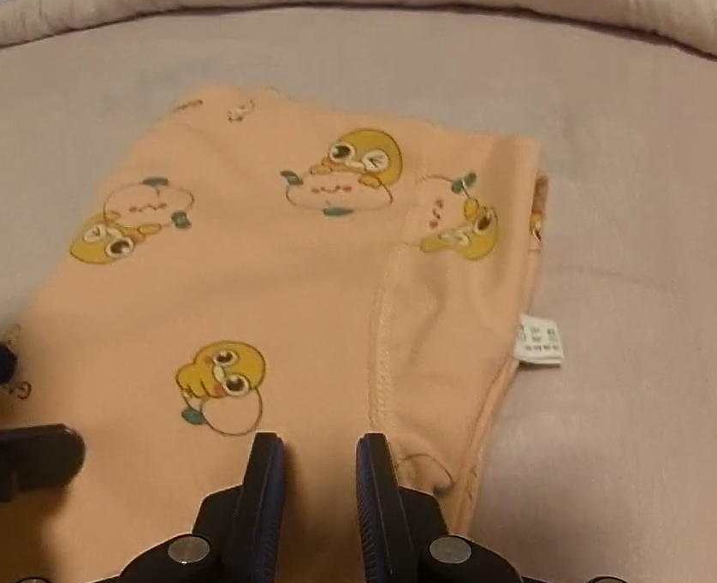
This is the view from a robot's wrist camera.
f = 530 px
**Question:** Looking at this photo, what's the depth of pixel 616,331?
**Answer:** 5.2 inches

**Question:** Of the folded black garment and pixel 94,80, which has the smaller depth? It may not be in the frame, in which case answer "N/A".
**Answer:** N/A

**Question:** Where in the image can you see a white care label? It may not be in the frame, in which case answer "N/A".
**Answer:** 540,342

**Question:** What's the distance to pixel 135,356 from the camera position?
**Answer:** 4.8 inches

